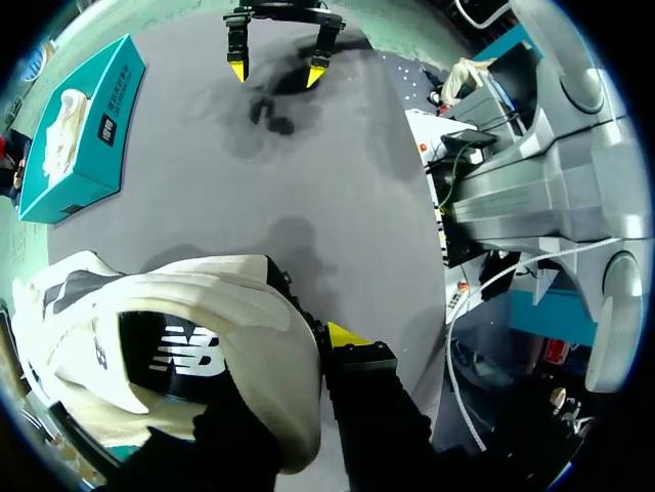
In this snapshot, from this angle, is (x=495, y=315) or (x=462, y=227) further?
(x=495, y=315)

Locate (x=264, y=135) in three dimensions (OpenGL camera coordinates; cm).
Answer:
(-9.9, 19.5, -34.3)

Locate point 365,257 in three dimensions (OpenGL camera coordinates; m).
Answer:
(0.081, -0.022, -0.379)

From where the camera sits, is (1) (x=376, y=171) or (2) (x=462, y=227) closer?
(1) (x=376, y=171)

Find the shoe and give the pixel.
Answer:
(195,338)

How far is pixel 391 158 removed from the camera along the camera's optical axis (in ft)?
1.30

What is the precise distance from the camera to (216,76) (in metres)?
0.32

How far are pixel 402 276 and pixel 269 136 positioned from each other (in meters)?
0.36

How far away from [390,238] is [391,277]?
73 mm

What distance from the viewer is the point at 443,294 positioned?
16.55 inches

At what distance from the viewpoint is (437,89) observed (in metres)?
1.35

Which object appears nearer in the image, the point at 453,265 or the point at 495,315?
the point at 453,265

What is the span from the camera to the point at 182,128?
30.6 cm

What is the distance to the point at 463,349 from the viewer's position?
53.59 inches

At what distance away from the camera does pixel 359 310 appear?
375 mm

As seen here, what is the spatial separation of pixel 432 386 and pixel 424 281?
11.89 inches

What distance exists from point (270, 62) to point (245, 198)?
33.0 cm

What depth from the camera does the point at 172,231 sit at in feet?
1.00
